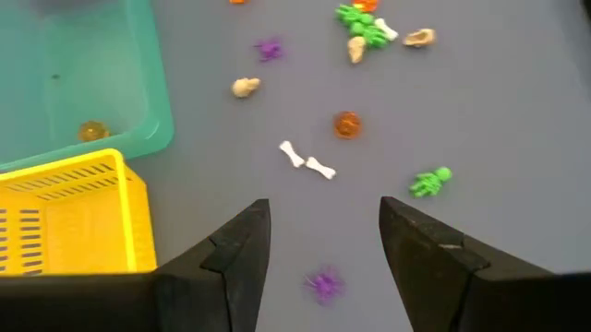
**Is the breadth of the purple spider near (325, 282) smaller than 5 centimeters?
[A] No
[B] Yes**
B

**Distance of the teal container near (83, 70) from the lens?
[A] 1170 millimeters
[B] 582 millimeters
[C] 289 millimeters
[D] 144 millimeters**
C

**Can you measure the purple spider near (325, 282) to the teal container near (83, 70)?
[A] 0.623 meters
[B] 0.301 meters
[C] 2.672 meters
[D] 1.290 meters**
B

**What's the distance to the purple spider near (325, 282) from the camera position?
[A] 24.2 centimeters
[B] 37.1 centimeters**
A

